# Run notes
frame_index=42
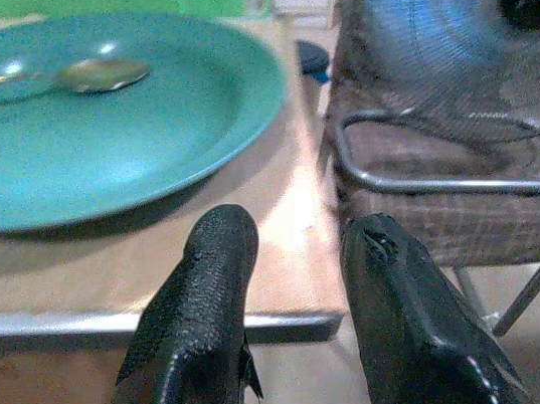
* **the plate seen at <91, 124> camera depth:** 8.6 inches
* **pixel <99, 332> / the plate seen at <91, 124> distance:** 4.8 inches
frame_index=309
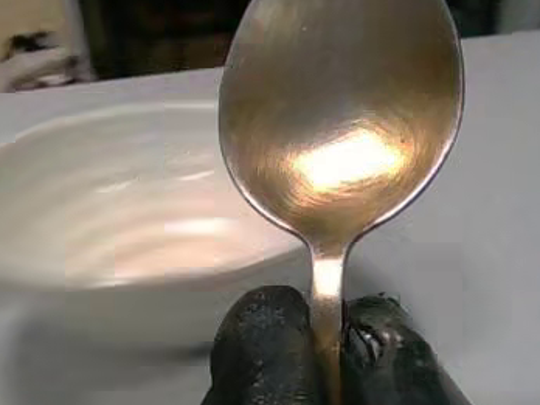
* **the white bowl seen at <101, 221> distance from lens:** 10.7 inches
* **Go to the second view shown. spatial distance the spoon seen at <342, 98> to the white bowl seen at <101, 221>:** 6.8 inches
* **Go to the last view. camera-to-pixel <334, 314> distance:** 3.8 inches
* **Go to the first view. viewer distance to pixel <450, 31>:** 20.3 inches
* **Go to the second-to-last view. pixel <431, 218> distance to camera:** 23.7 inches
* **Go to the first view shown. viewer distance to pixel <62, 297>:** 5.8 inches
